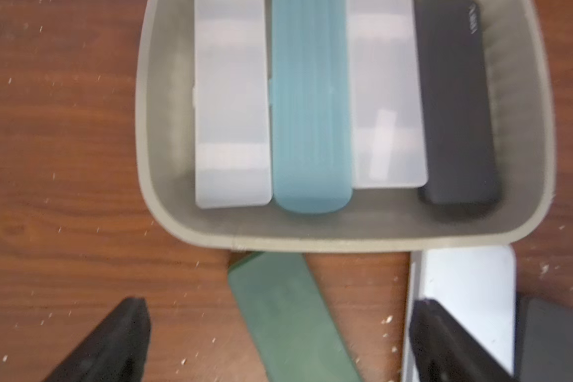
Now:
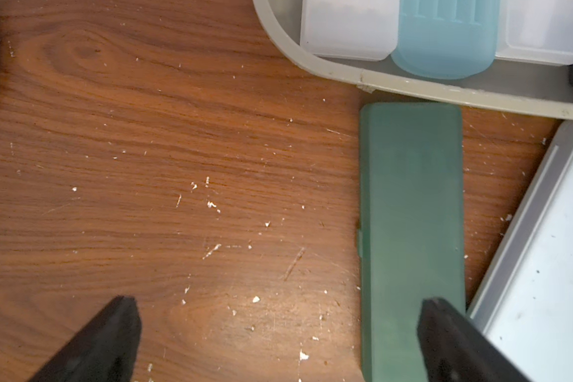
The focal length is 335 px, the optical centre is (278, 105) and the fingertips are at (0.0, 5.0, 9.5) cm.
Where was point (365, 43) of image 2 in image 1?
[247, 196]
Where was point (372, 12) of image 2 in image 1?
[250, 170]
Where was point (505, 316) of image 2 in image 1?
out of view
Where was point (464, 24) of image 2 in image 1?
[326, 167]
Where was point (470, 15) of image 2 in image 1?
[329, 160]
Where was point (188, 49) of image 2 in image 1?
[105, 214]
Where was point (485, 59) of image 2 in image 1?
[345, 194]
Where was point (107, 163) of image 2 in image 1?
[35, 328]
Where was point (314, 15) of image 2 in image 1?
[203, 179]
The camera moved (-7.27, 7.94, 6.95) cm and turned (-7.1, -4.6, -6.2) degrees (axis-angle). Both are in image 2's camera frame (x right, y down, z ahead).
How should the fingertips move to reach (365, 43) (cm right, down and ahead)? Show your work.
In image 1: (247, 196)
Lens distortion: small, but non-square pixels can throw off triangulation
Depth by eye ≈ 23.9 cm
Right of the camera ≈ 6.2 cm
Down from the camera ≈ -4.2 cm
Offset = (right, down, depth) - fingertips = (6.2, -4.2, 23.9) - (0.0, 5.0, 9.5) = (6.2, -9.2, 14.4) cm
Between the fingers? no
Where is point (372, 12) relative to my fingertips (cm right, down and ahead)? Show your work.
In image 1: (250, 170)
Lens distortion: small, but non-square pixels can throw off triangulation
Depth by eye ≈ 24.0 cm
Right of the camera ≈ 6.8 cm
Down from the camera ≈ -6.3 cm
Offset = (right, down, depth) - fingertips = (6.8, -6.3, 24.0) - (0.0, 5.0, 9.5) = (6.8, -11.3, 14.5) cm
Between the fingers? no
